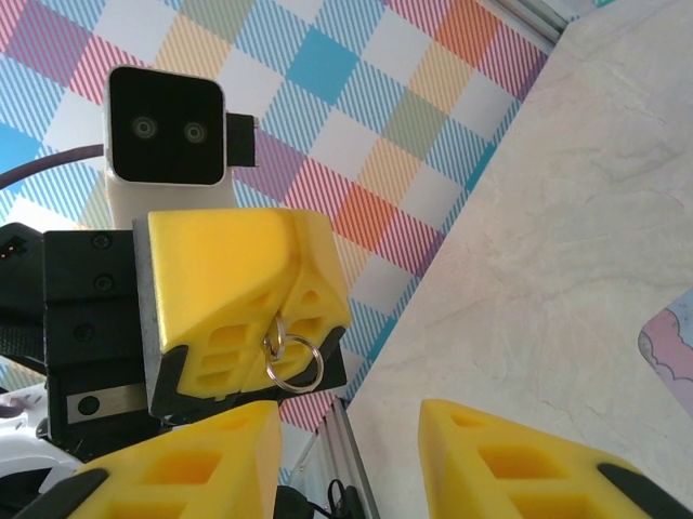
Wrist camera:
Comparing the checked wall near (357, 97) with the pale marbled tabletop near (552, 216), the nearer to the camera is the pale marbled tabletop.
In camera coordinates, the point at (599, 128) has a depth of 46.3 cm.
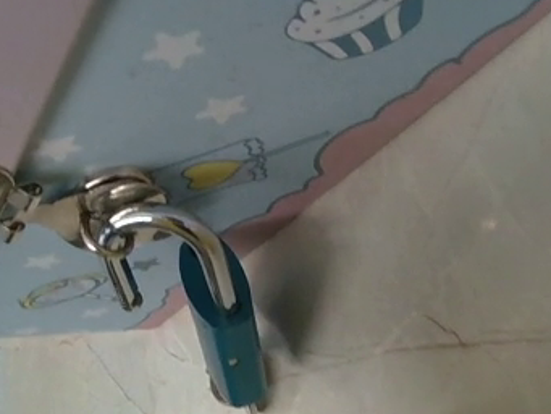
Comparing the padlock near (225, 321) with the point at (543, 164), the nearer to the camera is the point at (543, 164).
In camera coordinates, the point at (143, 46) has a depth of 7.2 cm.
